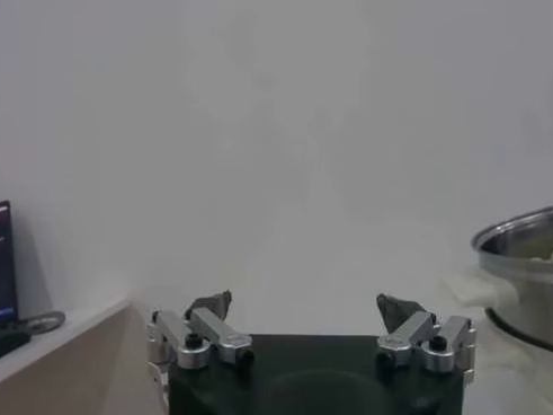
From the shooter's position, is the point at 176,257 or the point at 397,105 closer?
the point at 397,105

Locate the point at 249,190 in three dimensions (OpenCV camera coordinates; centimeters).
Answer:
(-5.2, -3.4, 73.4)

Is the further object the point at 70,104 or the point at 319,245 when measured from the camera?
the point at 70,104

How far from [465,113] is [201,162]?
50.4cm

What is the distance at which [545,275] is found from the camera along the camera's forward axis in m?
0.27

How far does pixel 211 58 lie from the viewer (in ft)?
2.42

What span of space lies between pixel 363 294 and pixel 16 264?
0.77 metres

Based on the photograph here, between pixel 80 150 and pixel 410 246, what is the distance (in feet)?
2.32

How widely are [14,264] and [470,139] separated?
3.221ft

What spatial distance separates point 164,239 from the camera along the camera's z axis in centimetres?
77.7

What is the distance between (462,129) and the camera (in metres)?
0.65

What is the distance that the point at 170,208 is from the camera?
77.0 cm

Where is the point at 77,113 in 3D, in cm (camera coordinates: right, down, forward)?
(-42.4, -20.0, 80.6)

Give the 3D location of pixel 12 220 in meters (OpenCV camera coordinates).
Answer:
(-0.596, 0.030, 0.855)

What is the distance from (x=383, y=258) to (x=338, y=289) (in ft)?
0.34

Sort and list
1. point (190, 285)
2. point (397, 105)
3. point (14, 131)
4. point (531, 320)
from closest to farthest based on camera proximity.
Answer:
1. point (531, 320)
2. point (397, 105)
3. point (190, 285)
4. point (14, 131)

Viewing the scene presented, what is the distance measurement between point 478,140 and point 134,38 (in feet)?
2.29

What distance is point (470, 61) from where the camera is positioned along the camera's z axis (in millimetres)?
644

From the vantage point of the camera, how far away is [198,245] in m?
0.76

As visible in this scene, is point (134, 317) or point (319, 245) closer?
point (319, 245)

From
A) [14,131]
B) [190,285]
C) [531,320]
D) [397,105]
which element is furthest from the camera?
[14,131]

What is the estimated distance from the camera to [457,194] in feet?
2.16

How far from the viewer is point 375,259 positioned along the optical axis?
692 millimetres
